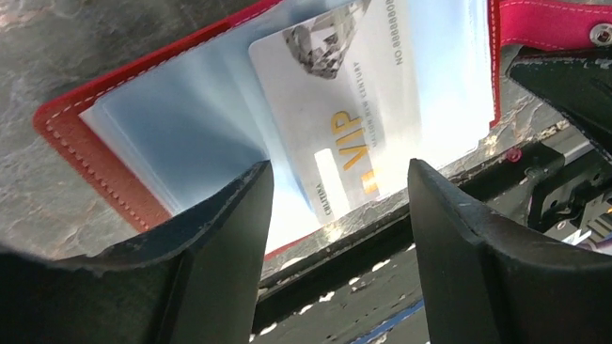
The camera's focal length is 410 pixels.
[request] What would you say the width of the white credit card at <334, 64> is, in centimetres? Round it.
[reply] It's about 5 centimetres across.
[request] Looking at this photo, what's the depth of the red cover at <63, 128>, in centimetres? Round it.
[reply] 12 centimetres from the camera.
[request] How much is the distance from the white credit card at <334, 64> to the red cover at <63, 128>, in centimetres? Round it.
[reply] Just about 8 centimetres.
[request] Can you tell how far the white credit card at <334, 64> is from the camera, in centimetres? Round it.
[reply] I'd estimate 14 centimetres.
